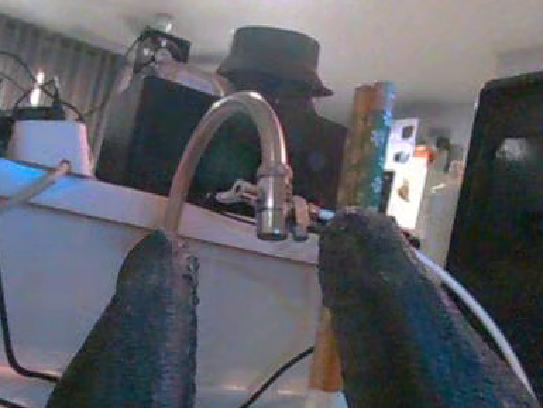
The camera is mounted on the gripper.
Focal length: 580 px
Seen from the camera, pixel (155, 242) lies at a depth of 4 in.
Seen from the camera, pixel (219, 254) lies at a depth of 26 in.
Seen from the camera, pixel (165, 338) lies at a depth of 3 in.
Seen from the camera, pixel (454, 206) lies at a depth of 27 in.
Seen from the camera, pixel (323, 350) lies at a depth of 5 in.
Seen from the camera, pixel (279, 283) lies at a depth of 27 in.
